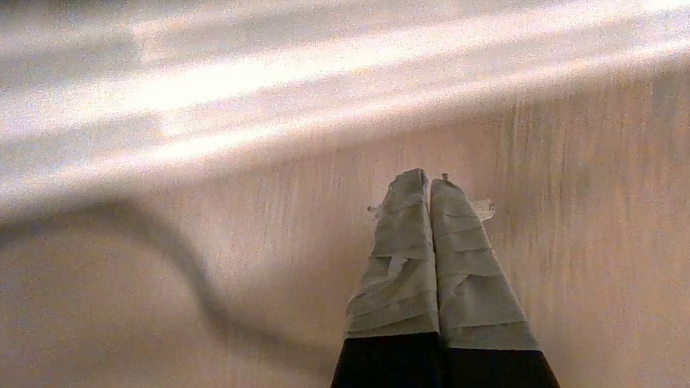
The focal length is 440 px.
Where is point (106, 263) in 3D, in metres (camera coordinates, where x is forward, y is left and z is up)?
(0.375, 0.194, -0.057)

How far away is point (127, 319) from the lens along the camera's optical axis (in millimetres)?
405

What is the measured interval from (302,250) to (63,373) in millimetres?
235

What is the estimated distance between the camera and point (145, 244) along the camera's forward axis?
0.38 m

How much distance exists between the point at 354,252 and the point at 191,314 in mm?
167

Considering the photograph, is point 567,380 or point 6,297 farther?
point 567,380

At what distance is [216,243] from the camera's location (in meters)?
0.40

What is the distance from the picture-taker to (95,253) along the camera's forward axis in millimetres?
369

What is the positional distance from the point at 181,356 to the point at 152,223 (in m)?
0.15

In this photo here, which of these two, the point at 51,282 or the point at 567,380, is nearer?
the point at 51,282

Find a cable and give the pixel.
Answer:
[169,254]

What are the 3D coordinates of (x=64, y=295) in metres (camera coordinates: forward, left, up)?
(0.376, 0.228, -0.083)

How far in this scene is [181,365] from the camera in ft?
1.47

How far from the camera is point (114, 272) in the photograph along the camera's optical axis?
381mm

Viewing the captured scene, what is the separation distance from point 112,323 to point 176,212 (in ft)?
0.40

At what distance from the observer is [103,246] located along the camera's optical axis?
368mm

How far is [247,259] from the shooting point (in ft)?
1.37

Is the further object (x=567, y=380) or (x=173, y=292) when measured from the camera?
(x=567, y=380)
